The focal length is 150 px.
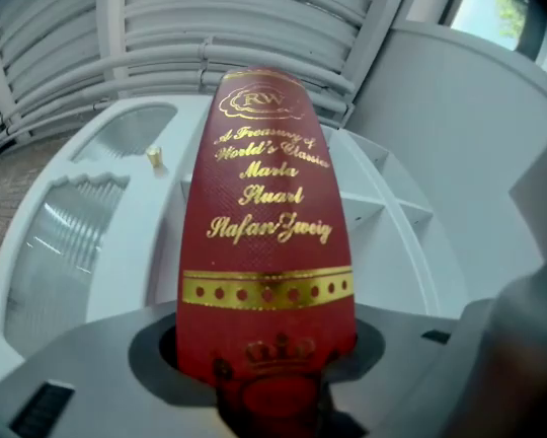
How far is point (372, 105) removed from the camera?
0.874 metres

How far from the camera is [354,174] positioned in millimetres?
382

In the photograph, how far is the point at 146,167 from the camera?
0.489 feet

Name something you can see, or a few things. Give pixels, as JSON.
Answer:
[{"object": "book", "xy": [265, 230]}]

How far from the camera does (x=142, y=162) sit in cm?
15.1

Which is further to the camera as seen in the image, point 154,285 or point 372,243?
point 372,243

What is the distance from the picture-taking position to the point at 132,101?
24.7cm

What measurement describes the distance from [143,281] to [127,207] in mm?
83

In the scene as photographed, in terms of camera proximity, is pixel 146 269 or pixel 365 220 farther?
pixel 365 220

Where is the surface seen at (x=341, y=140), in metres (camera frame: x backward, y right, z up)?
(-0.422, 0.212, 0.237)

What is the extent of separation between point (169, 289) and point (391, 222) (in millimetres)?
388

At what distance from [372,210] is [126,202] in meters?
0.413

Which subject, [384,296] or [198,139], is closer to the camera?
[198,139]

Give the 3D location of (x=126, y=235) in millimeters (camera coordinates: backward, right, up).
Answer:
(-104, -135, -16)

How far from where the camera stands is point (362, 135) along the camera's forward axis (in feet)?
3.302

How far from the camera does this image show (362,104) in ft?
3.155

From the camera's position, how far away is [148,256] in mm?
104
